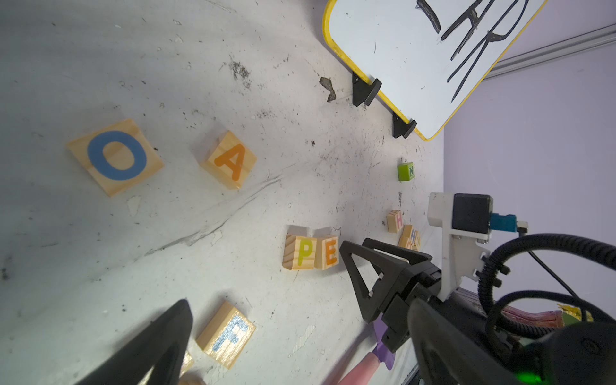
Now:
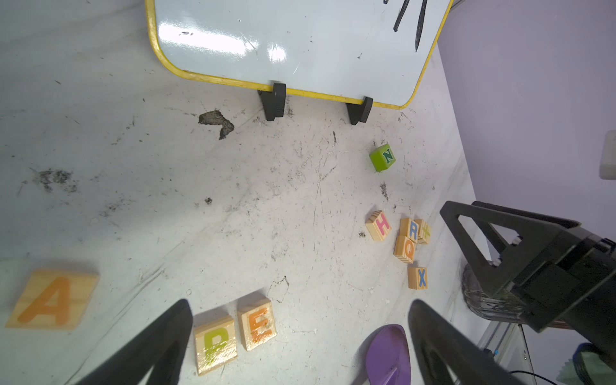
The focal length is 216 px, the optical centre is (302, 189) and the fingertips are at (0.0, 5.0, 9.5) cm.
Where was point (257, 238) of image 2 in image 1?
[331, 189]
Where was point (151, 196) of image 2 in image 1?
[285, 119]
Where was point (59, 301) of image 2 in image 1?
[237, 162]
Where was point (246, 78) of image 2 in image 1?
[359, 66]
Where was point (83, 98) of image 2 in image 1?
[266, 23]
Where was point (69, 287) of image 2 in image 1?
[243, 155]
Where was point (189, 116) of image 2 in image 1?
[315, 74]
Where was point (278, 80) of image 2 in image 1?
[378, 78]
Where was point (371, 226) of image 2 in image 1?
[392, 219]
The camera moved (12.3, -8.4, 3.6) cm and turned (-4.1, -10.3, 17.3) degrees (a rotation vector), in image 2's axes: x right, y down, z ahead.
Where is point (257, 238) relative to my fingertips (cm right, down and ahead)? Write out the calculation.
Same point in image 1: (331, 189)
Lens distortion: small
With the camera's turn undone = (331, 189) rotated by (4.1, 10.3, -17.3) degrees = (368, 158)
Disparity in x = 368 - 257 = 111 px
Pixels from centre = 368 - 302 = 66 px
Depth = (focal length * move right - pixels from centre * move ahead) / disparity = (216 * 12.3 - 66 * 3.6) / 111 = (2656.8 - 237.6) / 111 = 2419.2 / 111 = 21.8 cm
Right of the camera: about -4.5 cm
Down from the camera: about 4.6 cm
From the fingertips = (right, down, depth) - fingertips = (-4.5, 4.6, 21.8) - (0.0, 5.0, 9.5) = (-4.5, -0.4, 12.3) cm
Between the fingers? no
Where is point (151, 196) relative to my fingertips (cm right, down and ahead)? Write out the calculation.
Same point in image 1: (285, 119)
Lens distortion: small
With the camera's turn undone = (285, 119) rotated by (4.1, 10.3, -17.3) degrees = (301, 105)
Disparity in x = 301 - 151 = 150 px
Pixels from centre = 301 - 302 = -1 px
Depth = (focal length * move right - pixels from centre * move ahead) / disparity = (216 * 12.3 - (-1) * 3.6) / 150 = (2656.8 - (-3.6)) / 150 = 2660.4 / 150 = 17.7 cm
Right of the camera = (x - centre x) * depth / focal length = (151 - 302) * 17.7 / 216 = -12.4 cm
Down from the camera = (y - centre y) * depth / focal length = (196 - 189) * 17.7 / 216 = 0.6 cm
From the fingertips = (right, down, depth) - fingertips = (-12.4, 0.6, 17.7) - (0.0, 5.0, 9.5) = (-12.4, -4.4, 8.2) cm
Between the fingers? no
